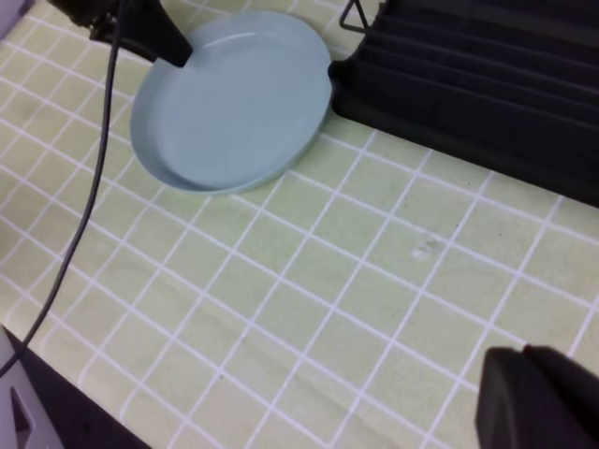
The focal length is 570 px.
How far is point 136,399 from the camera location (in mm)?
431

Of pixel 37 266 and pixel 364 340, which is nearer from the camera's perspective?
pixel 364 340

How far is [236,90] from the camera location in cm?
50.2

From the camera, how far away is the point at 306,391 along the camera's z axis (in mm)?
393

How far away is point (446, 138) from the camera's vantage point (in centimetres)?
41.6

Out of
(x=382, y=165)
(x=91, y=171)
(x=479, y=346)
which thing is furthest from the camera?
(x=91, y=171)

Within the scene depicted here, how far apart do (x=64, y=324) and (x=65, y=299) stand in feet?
0.068

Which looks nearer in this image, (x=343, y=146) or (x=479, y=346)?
(x=479, y=346)

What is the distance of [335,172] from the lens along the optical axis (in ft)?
1.459

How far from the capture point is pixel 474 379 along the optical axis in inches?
14.30

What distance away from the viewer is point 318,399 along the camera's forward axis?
38.9 centimetres

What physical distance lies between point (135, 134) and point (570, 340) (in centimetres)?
38.0

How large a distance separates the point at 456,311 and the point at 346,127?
0.170 metres

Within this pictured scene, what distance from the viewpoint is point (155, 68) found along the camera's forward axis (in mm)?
531

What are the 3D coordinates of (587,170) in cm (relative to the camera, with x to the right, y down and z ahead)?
(19.8, -4.7, 38.1)

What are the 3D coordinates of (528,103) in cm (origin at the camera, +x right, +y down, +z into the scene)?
(17.1, -9.9, 41.1)

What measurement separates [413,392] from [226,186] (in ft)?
0.718

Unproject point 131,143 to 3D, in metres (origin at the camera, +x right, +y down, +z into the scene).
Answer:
(-0.137, -0.085, 0.497)

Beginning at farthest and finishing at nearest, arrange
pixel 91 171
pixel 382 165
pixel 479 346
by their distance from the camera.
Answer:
1. pixel 91 171
2. pixel 382 165
3. pixel 479 346

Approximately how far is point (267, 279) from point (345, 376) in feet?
0.310

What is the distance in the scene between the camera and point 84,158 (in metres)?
0.531

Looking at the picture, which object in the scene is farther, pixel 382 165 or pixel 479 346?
pixel 382 165

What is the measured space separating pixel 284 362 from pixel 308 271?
0.068 metres
